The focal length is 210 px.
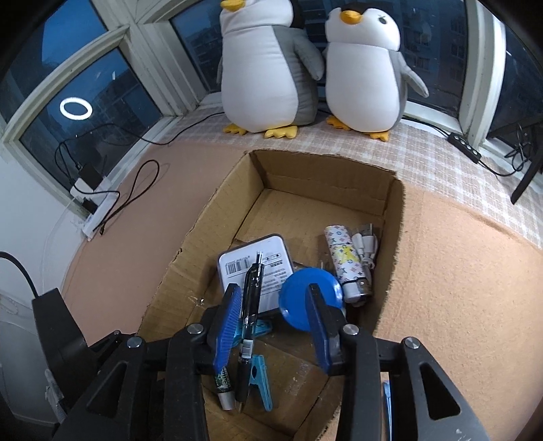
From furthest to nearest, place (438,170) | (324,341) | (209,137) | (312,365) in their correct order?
(209,137) > (438,170) > (312,365) > (324,341)

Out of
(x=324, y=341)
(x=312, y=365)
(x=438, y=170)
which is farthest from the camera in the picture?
(x=438, y=170)

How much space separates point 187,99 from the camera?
1.475ft

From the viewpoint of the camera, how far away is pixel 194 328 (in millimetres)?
75

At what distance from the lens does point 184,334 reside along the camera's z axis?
0.229 ft

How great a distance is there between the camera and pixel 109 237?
284 mm

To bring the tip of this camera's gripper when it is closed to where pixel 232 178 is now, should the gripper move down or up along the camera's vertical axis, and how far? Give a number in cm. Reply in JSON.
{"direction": "up", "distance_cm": 9.1}

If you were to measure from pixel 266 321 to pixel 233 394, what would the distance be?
73 millimetres

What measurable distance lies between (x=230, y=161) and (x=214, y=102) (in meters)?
0.286

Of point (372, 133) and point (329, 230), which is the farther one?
point (372, 133)

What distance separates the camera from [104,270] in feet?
0.835

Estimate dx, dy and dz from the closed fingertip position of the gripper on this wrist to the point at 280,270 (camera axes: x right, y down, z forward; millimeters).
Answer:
(5, -2, 48)

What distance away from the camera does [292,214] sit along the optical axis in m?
0.224

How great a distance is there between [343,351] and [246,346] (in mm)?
99

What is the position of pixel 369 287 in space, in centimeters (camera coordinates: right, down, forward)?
(7.8, 4.6, 15.2)

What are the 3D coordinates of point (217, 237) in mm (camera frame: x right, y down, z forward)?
(-58, 8, 208)

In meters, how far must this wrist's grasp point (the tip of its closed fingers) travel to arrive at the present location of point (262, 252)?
0.061

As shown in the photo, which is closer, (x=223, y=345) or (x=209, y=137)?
(x=223, y=345)

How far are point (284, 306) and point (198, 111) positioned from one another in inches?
20.63

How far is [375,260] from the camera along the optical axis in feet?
0.572

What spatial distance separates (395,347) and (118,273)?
33.4 cm

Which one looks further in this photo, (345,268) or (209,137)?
(209,137)

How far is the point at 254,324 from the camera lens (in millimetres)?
153

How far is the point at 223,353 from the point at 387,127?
341 millimetres

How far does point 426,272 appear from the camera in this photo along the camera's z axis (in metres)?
0.162

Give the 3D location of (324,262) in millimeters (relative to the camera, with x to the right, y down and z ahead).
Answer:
(48, 30, 190)

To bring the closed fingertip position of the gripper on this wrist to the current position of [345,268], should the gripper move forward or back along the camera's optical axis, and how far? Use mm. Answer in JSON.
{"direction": "forward", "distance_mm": 33}
